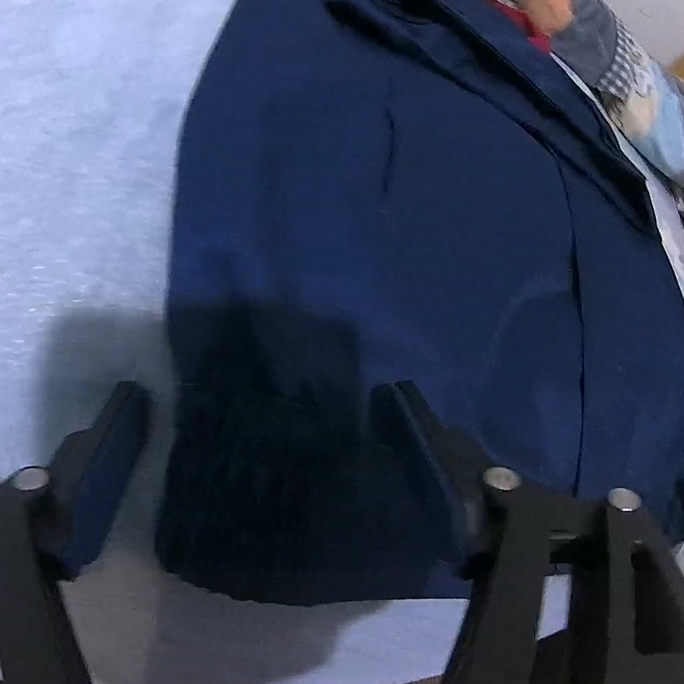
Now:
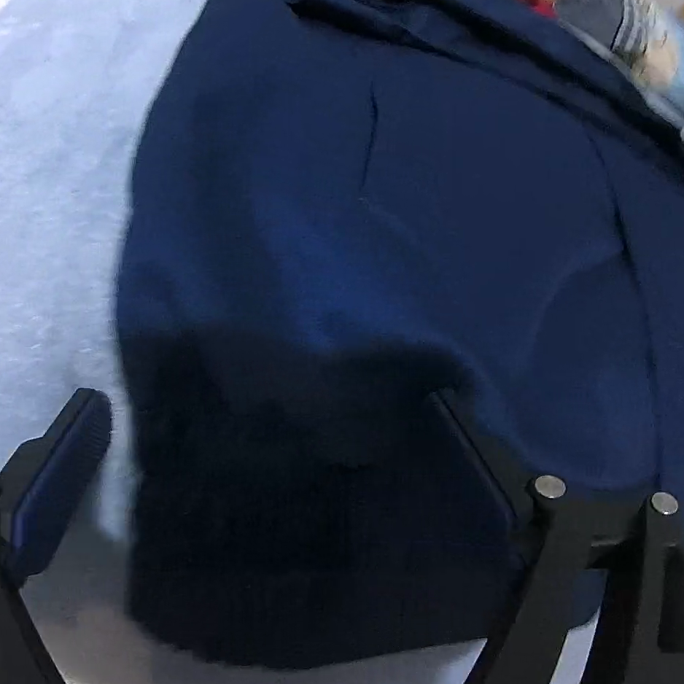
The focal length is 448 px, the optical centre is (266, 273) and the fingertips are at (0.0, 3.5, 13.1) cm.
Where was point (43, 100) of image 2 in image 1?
[86, 54]
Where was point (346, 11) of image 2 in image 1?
[372, 19]
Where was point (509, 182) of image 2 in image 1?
[494, 212]
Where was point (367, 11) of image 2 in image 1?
[390, 22]
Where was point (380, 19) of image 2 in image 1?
[400, 32]
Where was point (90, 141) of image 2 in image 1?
[135, 108]
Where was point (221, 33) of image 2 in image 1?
[261, 19]
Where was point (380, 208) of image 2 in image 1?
[386, 215]
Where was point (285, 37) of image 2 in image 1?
[317, 33]
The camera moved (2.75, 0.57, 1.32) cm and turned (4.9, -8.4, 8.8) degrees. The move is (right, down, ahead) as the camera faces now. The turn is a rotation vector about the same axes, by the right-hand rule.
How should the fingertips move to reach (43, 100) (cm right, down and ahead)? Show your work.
In image 1: (86, 54)
Lens distortion: significant, but it mostly cancels in the depth
Without the rotation = (86, 54) rotated by (-4.9, 8.4, -8.8) degrees = (137, 131)
Parallax in x = 137 - 43 = 94 px
Pixels from centre = 137 - 266 = -129 px
Depth = (focal length × move right - pixels from centre × move ahead) / parallax = (448 × 2.75 - (-129) × 1.32) / 94 = (1232 - (-170.28)) / 94 = 1402.28 / 94 = 14.9 cm
Right of the camera ≈ -8.7 cm
Down from the camera ≈ -6.7 cm
From the fingertips = (right, down, depth) - fingertips = (-8.7, -6.7, 14.9) - (0.0, 3.5, 13.1) = (-8.7, -10.2, 1.8) cm
Between the fingers? no
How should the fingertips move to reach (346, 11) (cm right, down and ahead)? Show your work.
In image 1: (372, 19)
Lens distortion: significant, but it mostly cancels in the depth
Without the rotation = (372, 19) rotated by (-4.9, 8.4, -8.8) degrees = (400, 41)
Parallax in x = 400 - 346 = 54 px
Pixels from centre = 400 - 266 = 134 px
Depth = (focal length × move right - pixels from centre × move ahead) / parallax = (448 × 2.75 - 134 × 1.32) / 54 = (1232 - 176.88) / 54 = 1055.12 / 54 = 19.5 cm
Right of the camera ≈ 4.0 cm
Down from the camera ≈ -13.2 cm
From the fingertips = (right, down, depth) - fingertips = (4.0, -13.2, 19.5) - (0.0, 3.5, 13.1) = (4.0, -16.7, 6.4) cm
Between the fingers? no
